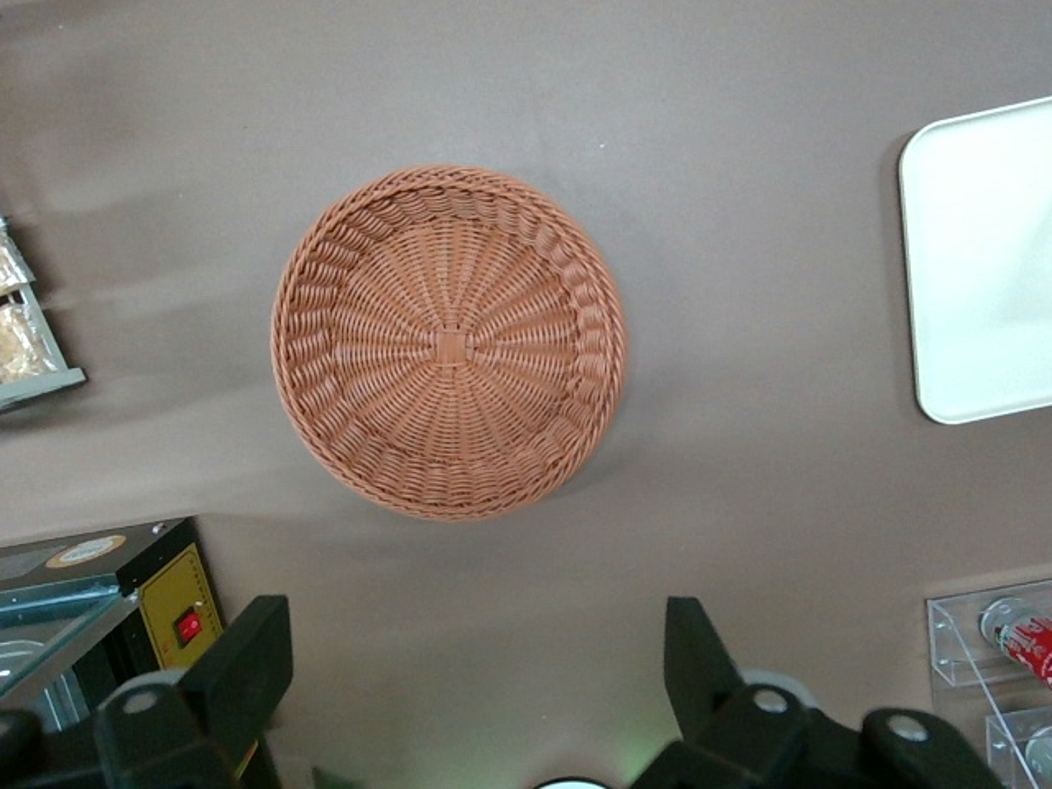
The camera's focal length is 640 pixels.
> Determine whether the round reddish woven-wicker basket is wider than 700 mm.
no
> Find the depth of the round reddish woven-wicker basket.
approximately 562 mm
